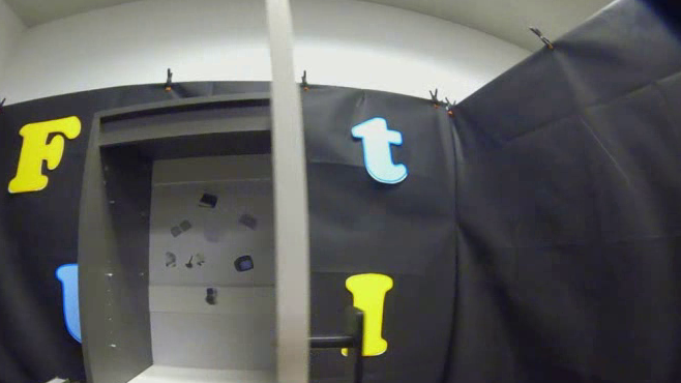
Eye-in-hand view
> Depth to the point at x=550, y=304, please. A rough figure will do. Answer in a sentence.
From the lens, the point at x=550, y=304 is about 80 cm away.
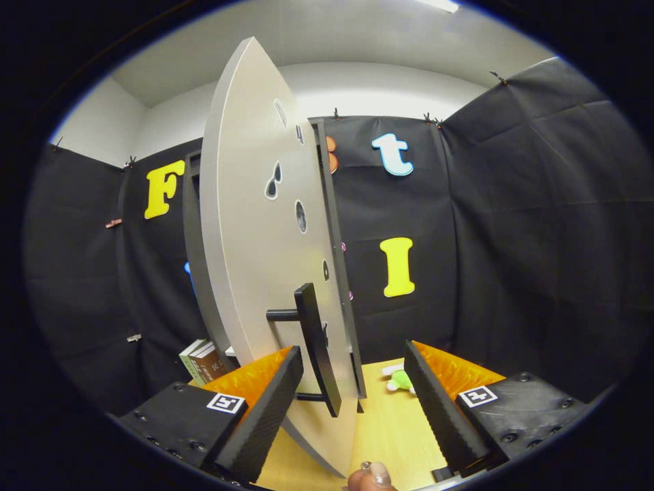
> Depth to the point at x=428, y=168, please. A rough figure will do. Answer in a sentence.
From the lens, the point at x=428, y=168 is about 105 cm away.
